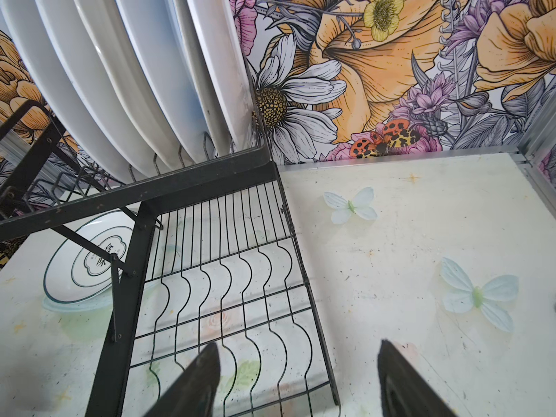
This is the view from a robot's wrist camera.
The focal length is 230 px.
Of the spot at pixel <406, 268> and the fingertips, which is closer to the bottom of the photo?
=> The fingertips are nearer the bottom of the photo than the spot at pixel <406, 268>.
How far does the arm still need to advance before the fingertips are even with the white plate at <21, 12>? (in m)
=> About 0.115 meters along the axis.
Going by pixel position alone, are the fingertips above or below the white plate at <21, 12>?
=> In the photo, the fingertips are below the white plate at <21, 12>.
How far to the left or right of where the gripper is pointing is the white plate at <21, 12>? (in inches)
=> Around 6.3 inches left.
